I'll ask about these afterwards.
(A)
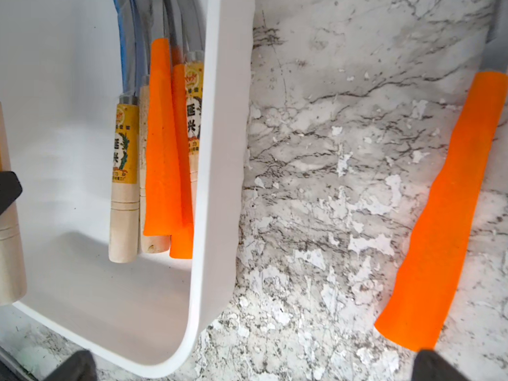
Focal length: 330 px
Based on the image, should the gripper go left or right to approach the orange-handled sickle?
right
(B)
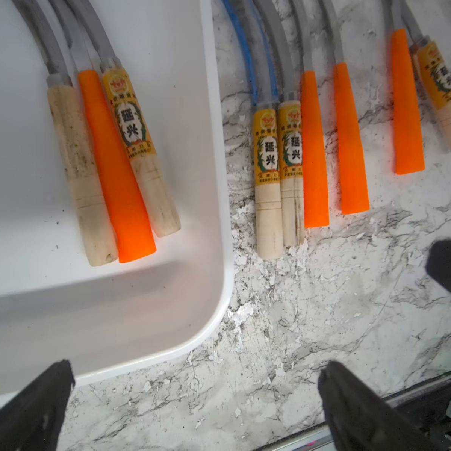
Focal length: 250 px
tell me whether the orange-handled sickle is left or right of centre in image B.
left
